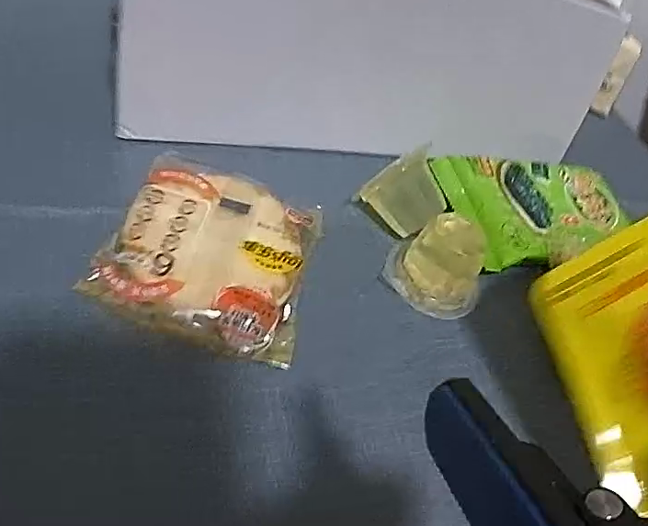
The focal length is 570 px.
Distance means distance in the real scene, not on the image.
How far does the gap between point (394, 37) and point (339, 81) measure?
36mm

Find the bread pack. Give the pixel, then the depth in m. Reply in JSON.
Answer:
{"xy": [204, 269], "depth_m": 0.209}

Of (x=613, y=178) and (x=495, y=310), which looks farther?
(x=613, y=178)

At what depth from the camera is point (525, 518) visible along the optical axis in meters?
0.078

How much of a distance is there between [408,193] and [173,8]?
137mm

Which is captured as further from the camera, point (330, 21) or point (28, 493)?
point (330, 21)

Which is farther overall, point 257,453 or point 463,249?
point 463,249

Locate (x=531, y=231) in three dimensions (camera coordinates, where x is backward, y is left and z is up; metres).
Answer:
(-0.290, -0.112, 0.015)

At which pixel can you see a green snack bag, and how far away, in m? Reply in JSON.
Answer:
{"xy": [530, 209], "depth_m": 0.301}

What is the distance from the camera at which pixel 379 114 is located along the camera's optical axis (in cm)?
29.3

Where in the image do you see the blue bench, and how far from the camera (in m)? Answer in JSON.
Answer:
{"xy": [25, 136], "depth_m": 0.251}

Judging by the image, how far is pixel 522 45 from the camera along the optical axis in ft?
0.907

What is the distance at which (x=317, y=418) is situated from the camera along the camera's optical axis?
0.200 metres

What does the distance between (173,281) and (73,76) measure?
0.172 metres

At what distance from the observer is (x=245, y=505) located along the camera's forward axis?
171 mm

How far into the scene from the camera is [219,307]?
0.664 ft

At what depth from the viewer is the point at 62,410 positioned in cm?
17.1

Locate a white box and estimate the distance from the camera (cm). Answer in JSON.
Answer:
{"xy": [346, 44], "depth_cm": 25.5}

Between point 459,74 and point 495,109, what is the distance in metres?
0.040

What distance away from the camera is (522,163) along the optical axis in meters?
0.321

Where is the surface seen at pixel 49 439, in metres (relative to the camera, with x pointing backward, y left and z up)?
(-0.163, 0.087, -0.060)
